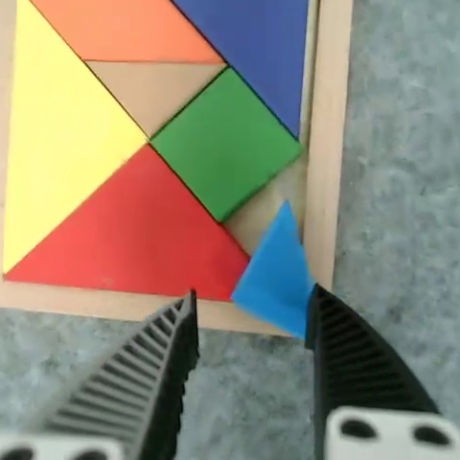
(1) Does the green square at (226, 144) fit in 2 cm of space side to side?
Solution: No
(2) Tell me the distance from the viewpoint to the small light-blue triangle at (274, 273). (in cm) Just the number.
Solution: 14.7
(3) Estimate the camera's range to the bare wooden triangle at (146, 91). (in cm) Just the number.
Solution: 15.3
(4) How far away does the yellow triangle at (59, 154) sit from the point where this was shot in cm? Just the number.
Solution: 16.2
(5) Camera-to-red triangle at (136, 235) range in cm? Just the number.
Solution: 16.0
(6) Can you estimate how far the red triangle at (136, 235) is from the yellow triangle at (59, 154) in cm? Just the number.
Solution: 4.2
